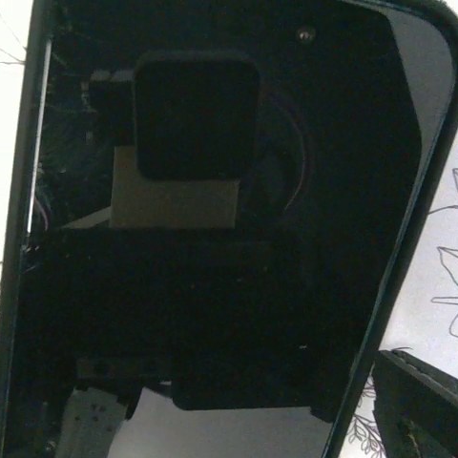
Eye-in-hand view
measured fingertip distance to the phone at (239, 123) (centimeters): 5.8
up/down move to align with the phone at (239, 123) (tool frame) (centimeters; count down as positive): -5.6
